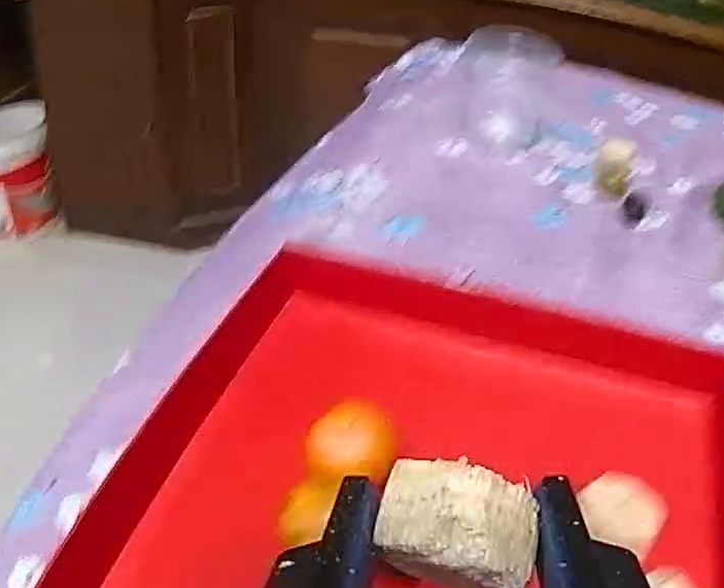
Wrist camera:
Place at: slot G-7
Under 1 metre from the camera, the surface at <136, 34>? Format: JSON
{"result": false}

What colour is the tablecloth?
Light purple with white and blue patches

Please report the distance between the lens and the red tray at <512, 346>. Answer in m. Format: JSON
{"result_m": 0.31}

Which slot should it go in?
It should go in slot G-7.

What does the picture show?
A black gripper holds a pale, rough-textured chunk over a red tray with orange and pale round items, on a patterned purple cloth.

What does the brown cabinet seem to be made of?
Wood

